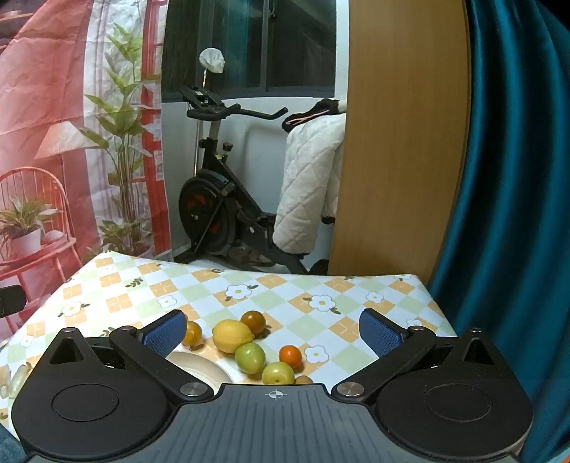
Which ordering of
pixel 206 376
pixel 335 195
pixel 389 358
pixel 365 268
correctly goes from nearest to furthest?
1. pixel 389 358
2. pixel 206 376
3. pixel 365 268
4. pixel 335 195

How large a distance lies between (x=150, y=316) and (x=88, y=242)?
72.6 cm

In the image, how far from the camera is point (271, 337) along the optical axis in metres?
0.454

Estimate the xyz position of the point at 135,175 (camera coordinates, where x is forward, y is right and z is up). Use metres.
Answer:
(1.044, -0.620, 0.330)

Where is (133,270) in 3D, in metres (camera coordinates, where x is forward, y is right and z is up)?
(0.616, -0.362, -0.055)

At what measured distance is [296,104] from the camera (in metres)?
1.219

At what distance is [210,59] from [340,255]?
1522 mm

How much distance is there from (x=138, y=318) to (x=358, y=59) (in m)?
0.778

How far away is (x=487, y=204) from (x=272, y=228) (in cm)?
90.6

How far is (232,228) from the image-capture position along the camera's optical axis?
140.1 cm

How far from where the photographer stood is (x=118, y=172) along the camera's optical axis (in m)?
0.965

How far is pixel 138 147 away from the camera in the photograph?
100.7 centimetres

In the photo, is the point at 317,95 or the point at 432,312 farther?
the point at 317,95

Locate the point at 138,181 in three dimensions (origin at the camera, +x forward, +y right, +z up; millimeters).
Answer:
(1066, -616, 307)

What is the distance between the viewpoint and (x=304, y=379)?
347 millimetres

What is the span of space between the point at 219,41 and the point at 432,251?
190.0 centimetres

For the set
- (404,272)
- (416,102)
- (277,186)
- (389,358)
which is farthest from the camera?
(277,186)

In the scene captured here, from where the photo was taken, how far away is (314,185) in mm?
853

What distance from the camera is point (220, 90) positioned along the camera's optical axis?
1588mm

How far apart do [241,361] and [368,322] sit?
0.301 metres

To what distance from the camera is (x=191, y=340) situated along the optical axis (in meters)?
0.405

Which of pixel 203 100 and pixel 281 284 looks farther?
pixel 203 100
